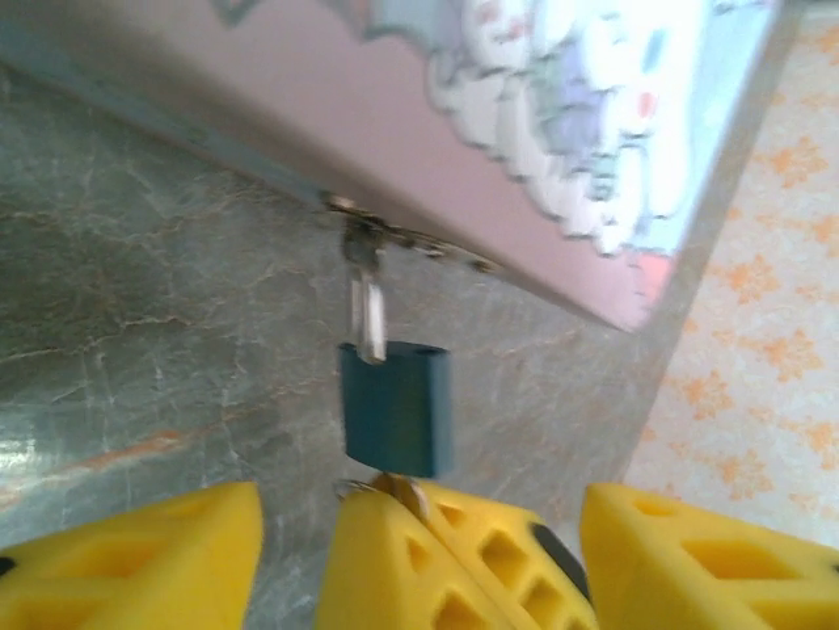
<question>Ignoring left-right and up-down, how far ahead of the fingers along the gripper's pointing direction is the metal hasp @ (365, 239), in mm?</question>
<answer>approx. 16 mm</answer>
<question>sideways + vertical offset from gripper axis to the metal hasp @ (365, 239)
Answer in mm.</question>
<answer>10 mm left, then 45 mm up</answer>
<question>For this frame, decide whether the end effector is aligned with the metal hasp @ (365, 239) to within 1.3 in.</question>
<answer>no</answer>
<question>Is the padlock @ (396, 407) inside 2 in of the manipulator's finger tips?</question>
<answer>yes</answer>
